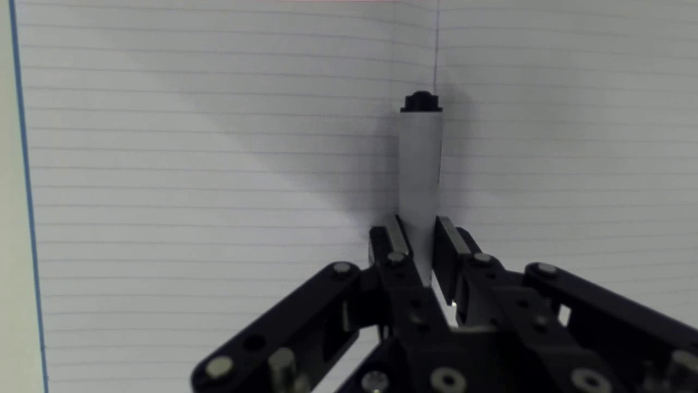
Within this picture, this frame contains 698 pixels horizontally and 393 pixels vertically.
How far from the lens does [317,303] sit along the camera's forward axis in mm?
105

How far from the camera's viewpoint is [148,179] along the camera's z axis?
0.161 m

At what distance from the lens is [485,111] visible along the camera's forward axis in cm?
17.4

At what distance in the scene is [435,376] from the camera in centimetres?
7.0

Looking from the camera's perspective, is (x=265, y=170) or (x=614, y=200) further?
(x=614, y=200)

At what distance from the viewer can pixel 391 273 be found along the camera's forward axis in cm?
11.8

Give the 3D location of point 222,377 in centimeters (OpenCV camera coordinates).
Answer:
(-2.6, 3.9, 8.0)

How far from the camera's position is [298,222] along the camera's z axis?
0.561ft

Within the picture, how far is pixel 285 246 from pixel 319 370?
73 millimetres

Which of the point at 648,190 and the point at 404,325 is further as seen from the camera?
the point at 648,190

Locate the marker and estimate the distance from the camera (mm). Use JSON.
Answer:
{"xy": [420, 153], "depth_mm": 147}

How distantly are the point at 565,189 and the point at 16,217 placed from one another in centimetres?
25.0

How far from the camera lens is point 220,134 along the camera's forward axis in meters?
0.161

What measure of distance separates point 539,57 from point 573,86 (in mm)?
23

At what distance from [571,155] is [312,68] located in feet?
0.431

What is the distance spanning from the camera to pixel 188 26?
0.154 m

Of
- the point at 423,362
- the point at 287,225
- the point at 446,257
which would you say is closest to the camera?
the point at 423,362

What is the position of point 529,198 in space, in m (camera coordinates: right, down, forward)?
(0.091, 0.001, 0.183)
